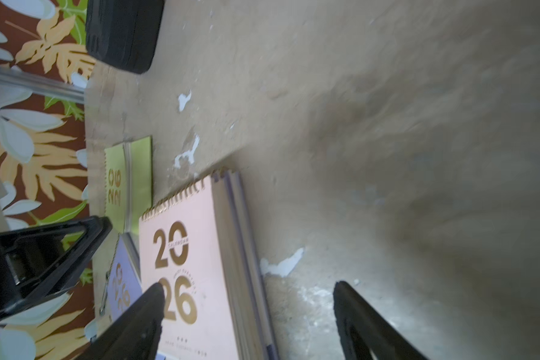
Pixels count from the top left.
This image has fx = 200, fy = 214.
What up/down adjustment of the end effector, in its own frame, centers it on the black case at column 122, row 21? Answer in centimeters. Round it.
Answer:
It's 14 centimeters up.
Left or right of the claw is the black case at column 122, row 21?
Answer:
Left.
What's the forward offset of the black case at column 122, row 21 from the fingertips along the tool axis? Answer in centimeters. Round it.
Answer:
27 centimeters more.
